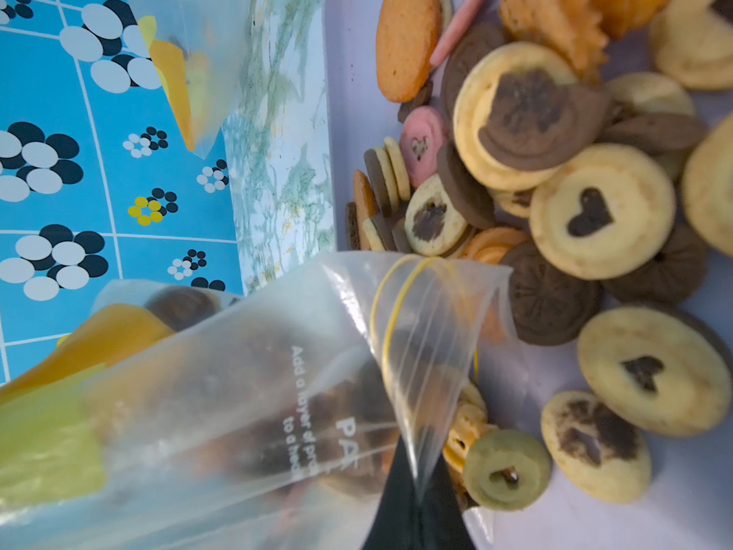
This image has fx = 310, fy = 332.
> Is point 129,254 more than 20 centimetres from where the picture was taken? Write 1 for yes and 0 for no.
1
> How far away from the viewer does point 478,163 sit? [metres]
I'd estimate 0.079 metres.
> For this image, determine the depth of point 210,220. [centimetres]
Close to 65.4 centimetres.
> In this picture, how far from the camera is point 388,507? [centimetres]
Close to 6.1 centimetres.
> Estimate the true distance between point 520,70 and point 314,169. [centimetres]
I'd say 20.9 centimetres.
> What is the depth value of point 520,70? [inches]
Approximately 2.6 inches.
